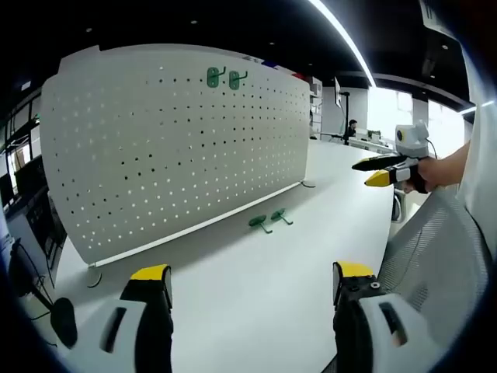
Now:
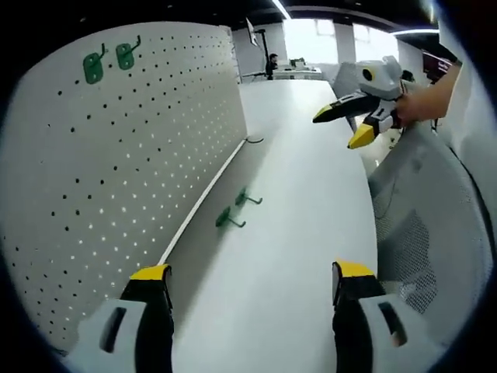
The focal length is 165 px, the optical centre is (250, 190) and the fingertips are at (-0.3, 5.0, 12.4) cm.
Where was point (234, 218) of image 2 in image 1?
[265, 225]
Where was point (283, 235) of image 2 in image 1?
[296, 250]
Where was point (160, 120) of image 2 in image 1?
[243, 134]
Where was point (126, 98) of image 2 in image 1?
[227, 108]
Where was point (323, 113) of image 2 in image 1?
[361, 162]
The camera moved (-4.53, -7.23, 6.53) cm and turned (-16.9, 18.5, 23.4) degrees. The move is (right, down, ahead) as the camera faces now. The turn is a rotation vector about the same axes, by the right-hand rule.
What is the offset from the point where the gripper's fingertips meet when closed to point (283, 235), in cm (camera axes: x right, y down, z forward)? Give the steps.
Match in image 1: (296, 250)
Lens distortion: small
Without the rotation = (296, 250) rotated by (16.9, -18.5, -23.4) degrees = (250, 188)
Disparity in y = 188 - 235 = -47 px
Pixels from centre = 188 - 190 = -2 px
Depth = (focal length · move down - pixels from centre · move ahead) / disparity = (165 · (-7.23) - (-2) · 6.53) / (-47) = (-1192.95 - (-13.06)) / (-47) = -1179.89 / (-47) = 25.1 cm
Right of the camera ≈ 5.1 cm
Down from the camera ≈ 7.1 cm
From the fingertips = (right, down, depth) - fingertips = (5.1, 7.1, 25.1) - (-0.3, 5.0, 12.4) = (5.4, 2.1, 12.7) cm
Between the fingers? no
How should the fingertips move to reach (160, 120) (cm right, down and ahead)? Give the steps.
Match in image 1: (243, 134)
Lens distortion: too large to triangulate
Depth by eye ≈ 21.1 cm
Right of the camera ≈ -14.0 cm
Down from the camera ≈ -10.8 cm
From the fingertips = (right, down, depth) - fingertips = (-14.0, -10.8, 21.1) - (-0.3, 5.0, 12.4) = (-13.7, -15.8, 8.7) cm
Between the fingers? no
